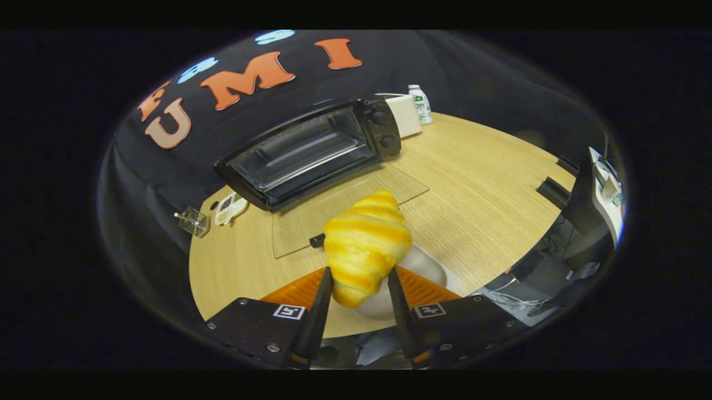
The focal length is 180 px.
Which of the two, the croissant or the spot at pixel (x=245, y=134), is further from the camera?
=> The spot at pixel (x=245, y=134)
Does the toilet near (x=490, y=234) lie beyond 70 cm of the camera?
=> I don't see the toilet anywhere in the frame.
what is distance between the spot at pixel (x=217, y=166) and the table near (x=489, y=183)
=> Around 49.7 cm
Range to the spot at pixel (x=305, y=293)?
=> Around 9.8 cm
From the camera's viewpoint, is the spot at pixel (x=326, y=93) closer in than the spot at pixel (x=230, y=184)?
=> No
